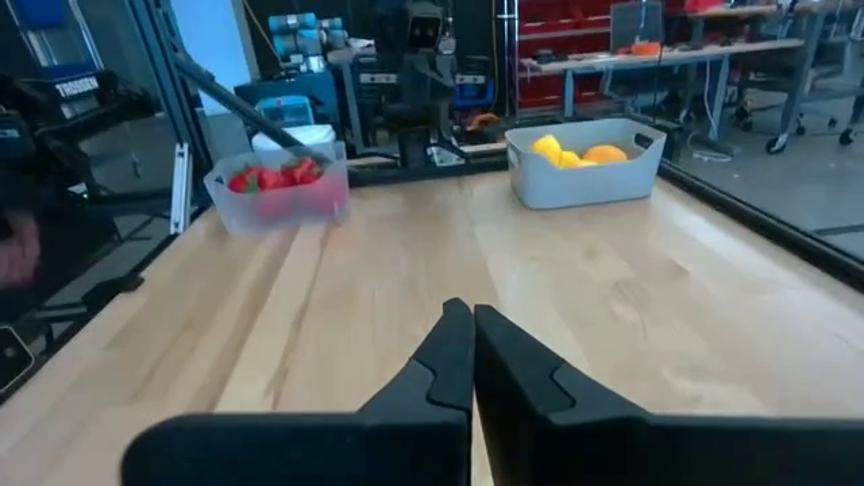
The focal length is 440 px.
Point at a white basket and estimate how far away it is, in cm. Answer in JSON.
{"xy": [550, 188], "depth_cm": 57.6}
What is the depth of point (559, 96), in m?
3.474
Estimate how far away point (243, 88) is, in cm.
263.2
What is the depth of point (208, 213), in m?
0.712
